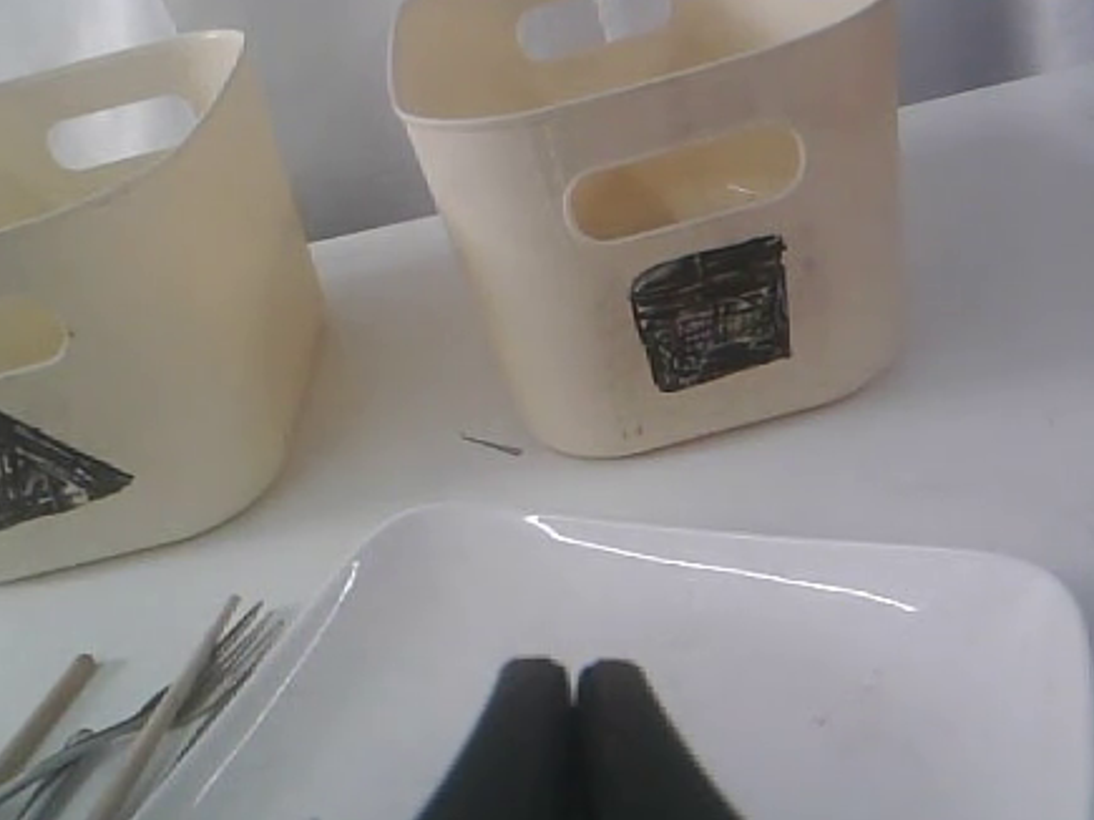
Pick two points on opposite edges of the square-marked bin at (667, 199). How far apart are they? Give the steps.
Actual span ≈ 13.6 cm
Edges: (454, 237), (895, 117)
Apparent span = √((895 - 454)² + (237 - 117)²) = 457 px
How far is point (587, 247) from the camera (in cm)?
36.4
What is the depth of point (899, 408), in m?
0.41
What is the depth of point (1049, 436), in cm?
37.5
